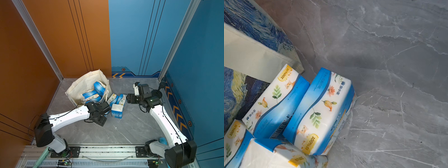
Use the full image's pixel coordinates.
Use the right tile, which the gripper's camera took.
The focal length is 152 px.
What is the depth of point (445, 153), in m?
0.256
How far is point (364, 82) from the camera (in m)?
0.330
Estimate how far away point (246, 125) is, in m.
0.284
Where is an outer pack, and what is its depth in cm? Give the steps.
Pixel: (319, 110)
Endpoints: (301, 150), (342, 76)
Span in pixels = sqrt((342 - 301)^2 + (150 - 76)^2) = 85 px
Physical span: about 12.9 cm
Depth = focal length * physical span / span in pixels = 152 * 12.9 / 85 = 23.1 cm
